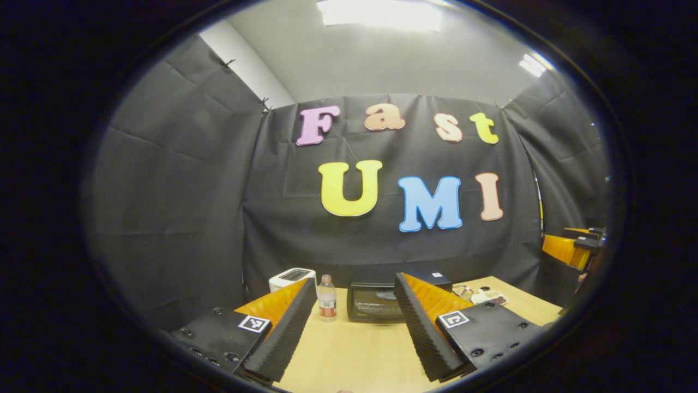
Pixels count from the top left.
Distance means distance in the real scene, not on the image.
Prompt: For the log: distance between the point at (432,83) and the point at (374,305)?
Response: ~254.9 centimetres

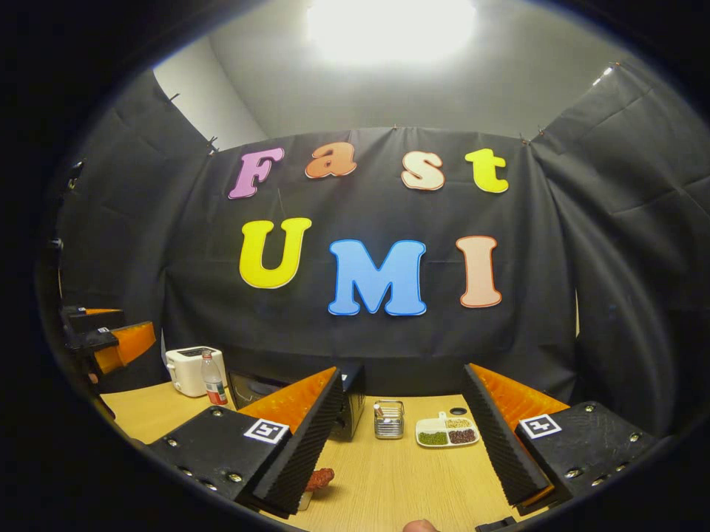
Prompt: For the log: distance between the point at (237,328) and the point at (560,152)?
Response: ~183.3 centimetres

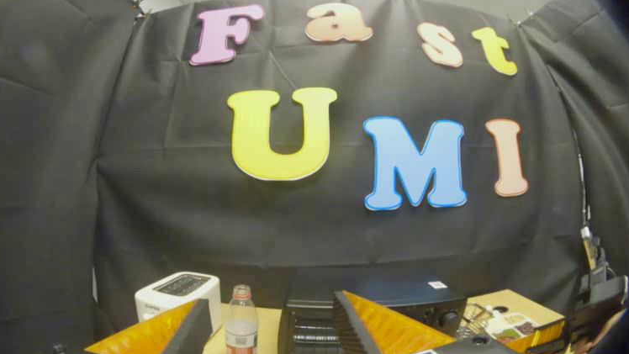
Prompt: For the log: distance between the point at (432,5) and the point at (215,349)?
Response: ~165.9 centimetres

